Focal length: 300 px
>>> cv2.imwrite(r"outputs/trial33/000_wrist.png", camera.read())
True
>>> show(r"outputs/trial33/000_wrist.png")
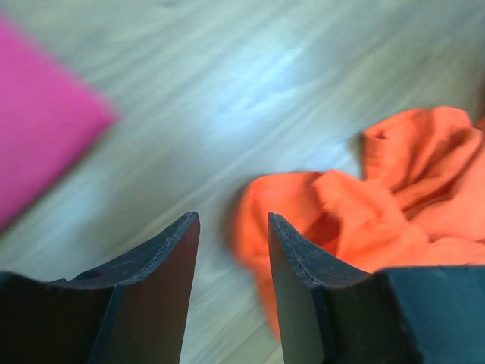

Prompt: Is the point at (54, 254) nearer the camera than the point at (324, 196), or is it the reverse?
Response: the point at (54, 254)

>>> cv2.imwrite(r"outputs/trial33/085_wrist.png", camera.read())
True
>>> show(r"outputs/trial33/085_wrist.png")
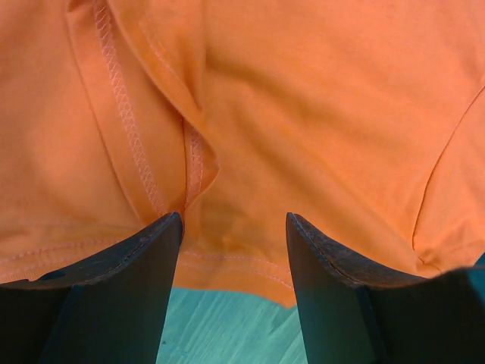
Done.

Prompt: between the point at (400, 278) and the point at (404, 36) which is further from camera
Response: the point at (404, 36)

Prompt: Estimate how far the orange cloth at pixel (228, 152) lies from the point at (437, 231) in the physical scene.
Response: 7.3 in

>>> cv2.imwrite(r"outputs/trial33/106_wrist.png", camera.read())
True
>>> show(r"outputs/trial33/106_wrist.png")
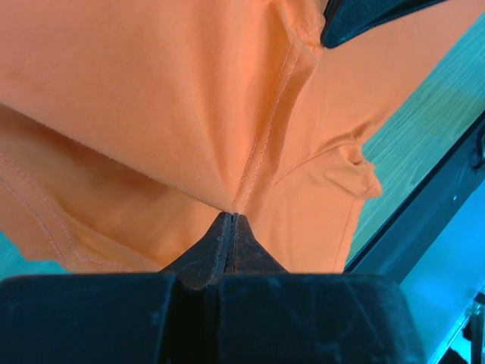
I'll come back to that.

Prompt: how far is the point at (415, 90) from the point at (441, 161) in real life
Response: 6.0 in

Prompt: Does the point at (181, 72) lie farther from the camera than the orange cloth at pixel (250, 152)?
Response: no

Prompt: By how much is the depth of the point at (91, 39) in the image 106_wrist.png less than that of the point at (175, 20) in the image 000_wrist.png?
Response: 2.3 in

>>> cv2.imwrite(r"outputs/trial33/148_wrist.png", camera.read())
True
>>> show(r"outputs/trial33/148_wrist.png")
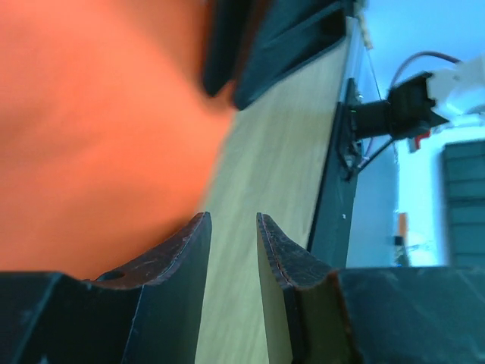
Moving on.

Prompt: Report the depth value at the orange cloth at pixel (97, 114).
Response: 5.3 in

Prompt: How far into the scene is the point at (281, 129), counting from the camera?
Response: 11.5 in

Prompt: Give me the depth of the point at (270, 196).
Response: 10.7 in

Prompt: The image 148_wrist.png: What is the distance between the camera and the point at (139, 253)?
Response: 6.0 in

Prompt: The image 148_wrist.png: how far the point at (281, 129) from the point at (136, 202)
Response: 7.1 in

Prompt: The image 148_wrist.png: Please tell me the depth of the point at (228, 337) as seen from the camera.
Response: 8.3 in

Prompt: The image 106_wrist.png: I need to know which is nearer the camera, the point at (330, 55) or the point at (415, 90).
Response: the point at (330, 55)

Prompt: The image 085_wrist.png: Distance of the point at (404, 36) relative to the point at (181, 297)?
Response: 8.7 in

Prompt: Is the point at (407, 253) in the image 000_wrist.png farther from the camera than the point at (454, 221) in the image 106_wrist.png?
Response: no

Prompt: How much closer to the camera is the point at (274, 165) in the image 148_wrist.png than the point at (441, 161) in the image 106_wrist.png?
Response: 6.1 in

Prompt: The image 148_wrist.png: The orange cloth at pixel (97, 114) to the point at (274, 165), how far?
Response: 6.8 in

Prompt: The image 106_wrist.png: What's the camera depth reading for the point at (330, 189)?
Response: 11.9 in

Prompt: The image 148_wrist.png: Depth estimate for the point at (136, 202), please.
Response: 6.0 in

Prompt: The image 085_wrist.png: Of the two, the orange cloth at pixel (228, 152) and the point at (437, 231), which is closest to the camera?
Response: the orange cloth at pixel (228, 152)

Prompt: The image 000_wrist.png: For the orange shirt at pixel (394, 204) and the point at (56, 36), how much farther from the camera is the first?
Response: 1.8 in

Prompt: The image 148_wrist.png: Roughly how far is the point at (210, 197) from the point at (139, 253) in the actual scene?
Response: 2.5 in

